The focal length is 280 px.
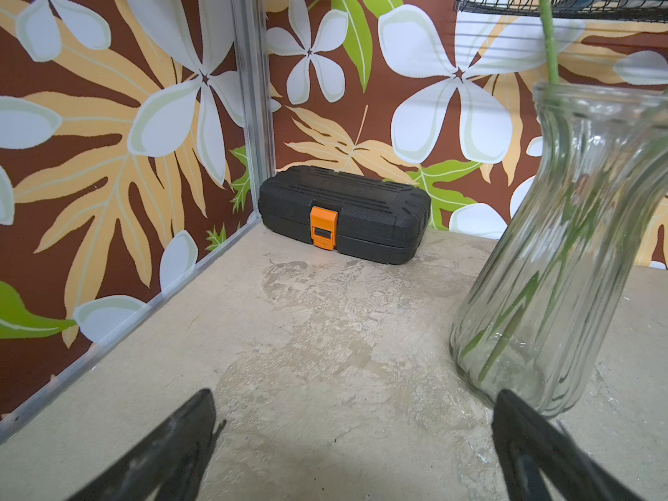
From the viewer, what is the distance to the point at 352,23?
15.89 inches

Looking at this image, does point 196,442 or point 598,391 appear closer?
point 196,442

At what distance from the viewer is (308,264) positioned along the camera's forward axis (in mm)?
376

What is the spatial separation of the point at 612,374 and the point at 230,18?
24.30 inches

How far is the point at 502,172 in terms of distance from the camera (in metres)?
0.434

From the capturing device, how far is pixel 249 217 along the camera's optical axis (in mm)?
561

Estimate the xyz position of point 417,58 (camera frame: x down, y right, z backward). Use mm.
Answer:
(-264, 123, -399)

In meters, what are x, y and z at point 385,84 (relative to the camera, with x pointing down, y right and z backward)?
(-0.241, 0.081, -0.429)

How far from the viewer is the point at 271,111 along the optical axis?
1.650ft

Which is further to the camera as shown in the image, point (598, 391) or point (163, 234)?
point (163, 234)

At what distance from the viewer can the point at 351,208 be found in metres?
0.362

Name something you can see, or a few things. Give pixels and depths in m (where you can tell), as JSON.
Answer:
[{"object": "orange latch", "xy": [323, 227], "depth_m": 0.378}, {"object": "clear ribbed vase", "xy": [584, 242]}]

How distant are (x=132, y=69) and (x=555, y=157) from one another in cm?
38.4

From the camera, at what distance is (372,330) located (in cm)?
28.5

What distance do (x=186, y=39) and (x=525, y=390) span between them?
489 mm

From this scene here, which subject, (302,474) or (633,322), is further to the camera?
(633,322)

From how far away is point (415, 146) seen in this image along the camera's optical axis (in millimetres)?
458

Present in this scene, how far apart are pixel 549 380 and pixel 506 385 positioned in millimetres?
28
